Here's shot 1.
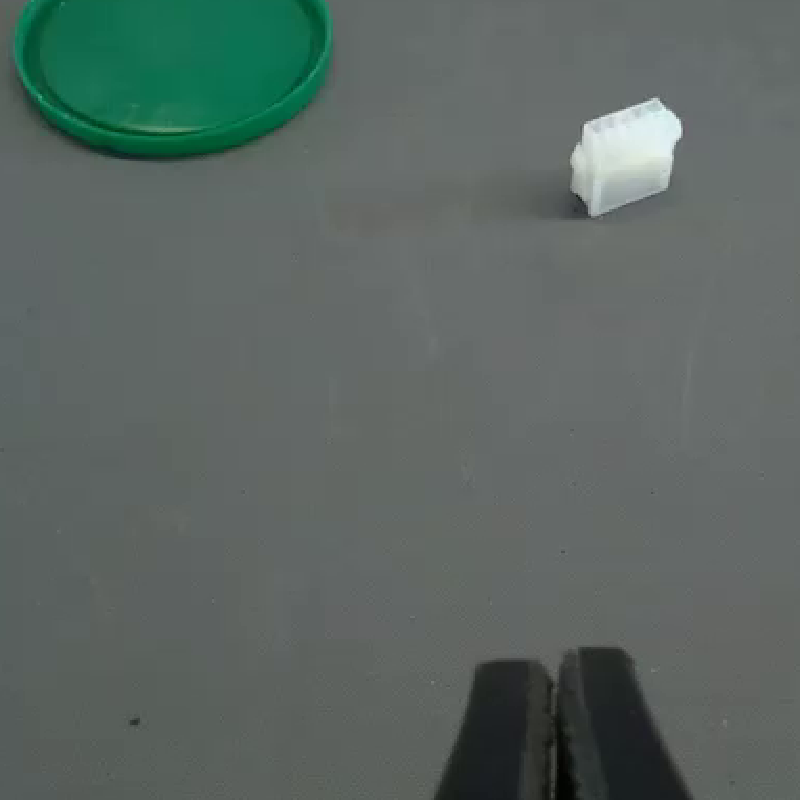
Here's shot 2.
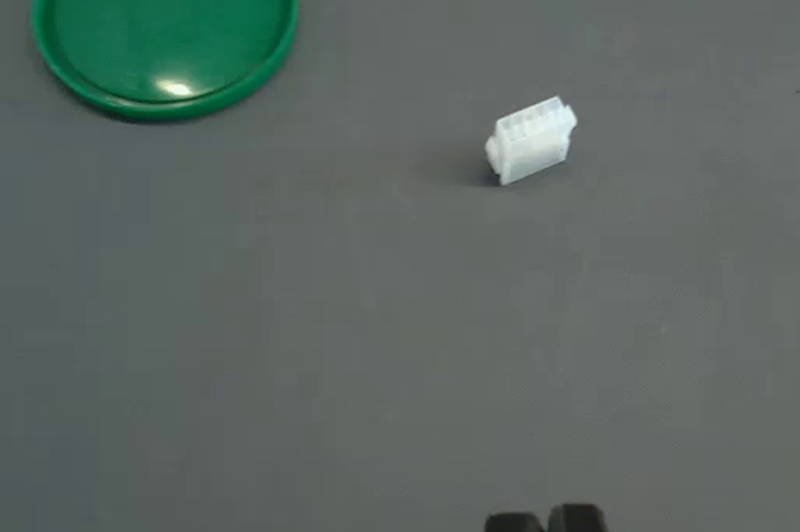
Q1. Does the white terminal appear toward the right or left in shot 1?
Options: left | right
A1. right

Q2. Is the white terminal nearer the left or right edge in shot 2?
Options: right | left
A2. right

